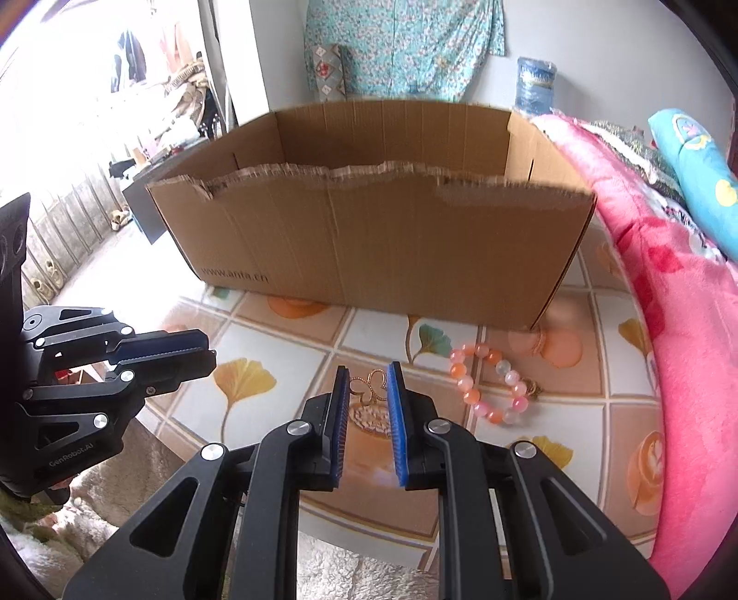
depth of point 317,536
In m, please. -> Approximately 0.113 m.
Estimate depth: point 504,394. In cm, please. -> It's roughly 15.8 cm from the lens.
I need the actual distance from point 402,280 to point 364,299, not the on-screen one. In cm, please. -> ~3.7 cm
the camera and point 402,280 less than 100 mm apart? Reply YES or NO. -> NO
